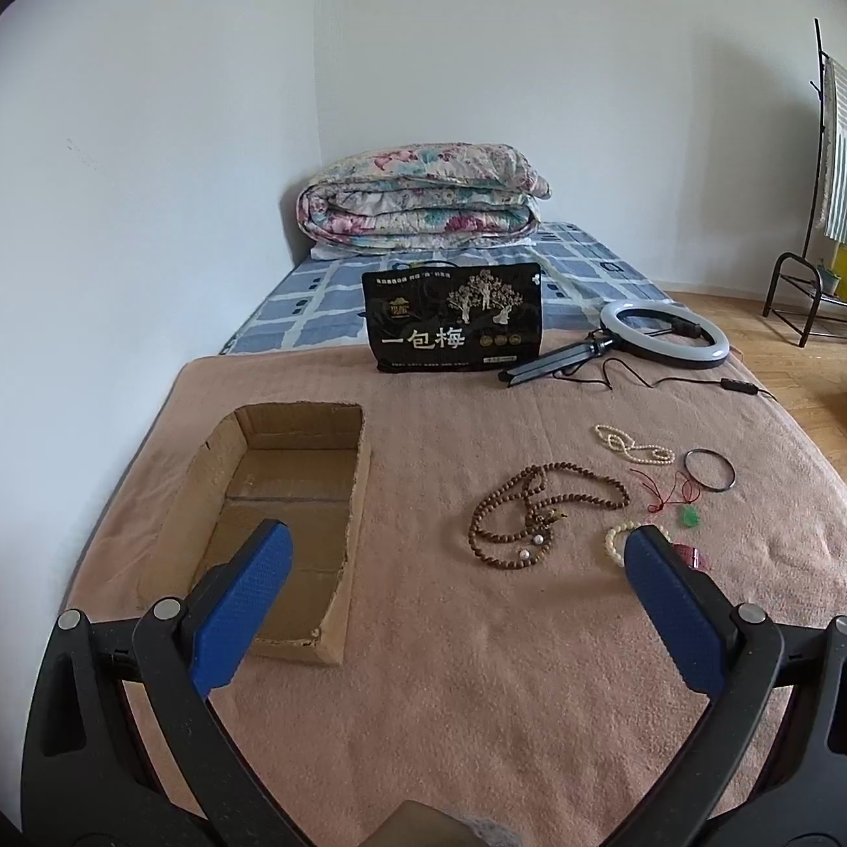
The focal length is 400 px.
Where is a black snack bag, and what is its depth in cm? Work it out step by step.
Position in the image: (429, 316)
Edges: (365, 319), (541, 315)
Apparent size = √((541 − 365)² + (319 − 315)²) = 176 px
Real size ≈ 23.6 cm
Depth = focal length × real size ÷ apparent size = 400 × 23.6 ÷ 176 = 53.6 cm
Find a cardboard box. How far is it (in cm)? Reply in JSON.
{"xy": [291, 462], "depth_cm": 42.1}
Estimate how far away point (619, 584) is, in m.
0.300
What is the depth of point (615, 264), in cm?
105.6
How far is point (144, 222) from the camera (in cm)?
42.8
